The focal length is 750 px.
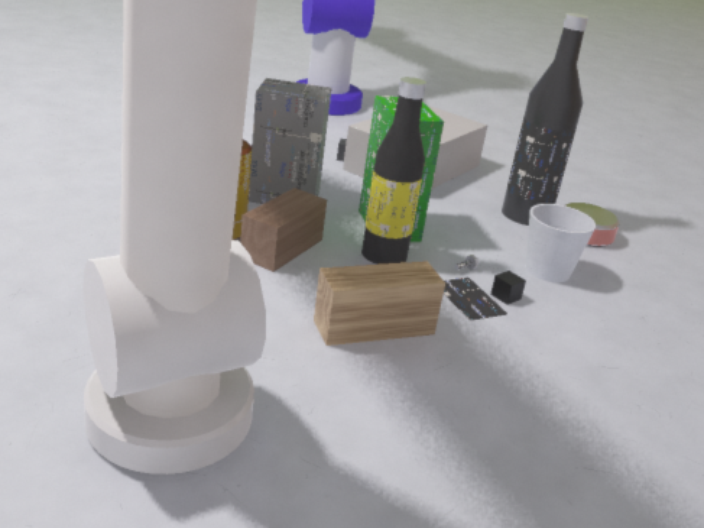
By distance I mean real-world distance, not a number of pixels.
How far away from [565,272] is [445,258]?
154 millimetres

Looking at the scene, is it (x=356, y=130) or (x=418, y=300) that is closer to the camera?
(x=418, y=300)

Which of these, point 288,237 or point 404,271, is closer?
point 404,271

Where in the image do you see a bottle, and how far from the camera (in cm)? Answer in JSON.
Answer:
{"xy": [547, 129], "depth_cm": 103.2}

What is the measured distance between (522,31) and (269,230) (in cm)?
191.0

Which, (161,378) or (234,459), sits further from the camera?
(234,459)

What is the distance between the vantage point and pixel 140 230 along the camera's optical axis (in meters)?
0.519

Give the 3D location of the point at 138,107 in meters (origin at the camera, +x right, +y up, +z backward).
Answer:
(-0.136, 0.099, -0.472)

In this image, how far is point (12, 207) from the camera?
0.951 m

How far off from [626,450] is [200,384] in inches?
15.47

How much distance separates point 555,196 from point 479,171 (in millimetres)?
208

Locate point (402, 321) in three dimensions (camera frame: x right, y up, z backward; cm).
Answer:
(5.4, -6.1, -79.5)

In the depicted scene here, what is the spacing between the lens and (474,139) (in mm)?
1240

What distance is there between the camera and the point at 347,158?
3.901 ft

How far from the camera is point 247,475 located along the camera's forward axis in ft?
1.999

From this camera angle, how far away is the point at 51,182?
1.026 m

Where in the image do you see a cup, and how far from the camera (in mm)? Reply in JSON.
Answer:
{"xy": [555, 245], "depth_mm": 926}

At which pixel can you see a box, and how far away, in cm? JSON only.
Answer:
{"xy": [288, 138], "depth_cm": 100.2}

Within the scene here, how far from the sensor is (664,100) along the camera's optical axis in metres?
1.889

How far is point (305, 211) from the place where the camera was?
2.993ft
